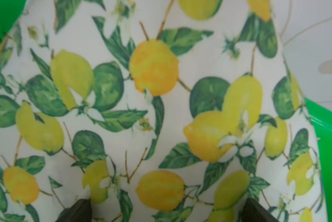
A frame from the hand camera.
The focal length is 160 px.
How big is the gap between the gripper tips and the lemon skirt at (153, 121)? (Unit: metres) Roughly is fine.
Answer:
0.05 metres.
